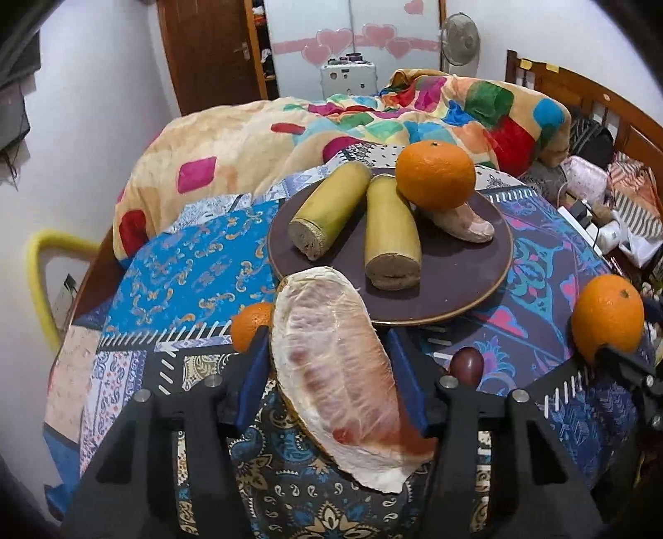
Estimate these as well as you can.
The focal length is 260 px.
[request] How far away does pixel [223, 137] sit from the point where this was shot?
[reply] Approximately 51.7 cm
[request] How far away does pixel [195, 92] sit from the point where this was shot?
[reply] Approximately 175.6 cm
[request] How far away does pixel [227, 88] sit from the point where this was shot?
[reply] Approximately 182.0 cm
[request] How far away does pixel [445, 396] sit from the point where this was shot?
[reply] Approximately 6.7 cm
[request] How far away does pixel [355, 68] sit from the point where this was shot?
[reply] Approximately 122.8 cm
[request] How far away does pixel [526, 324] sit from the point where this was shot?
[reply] Approximately 13.1 cm
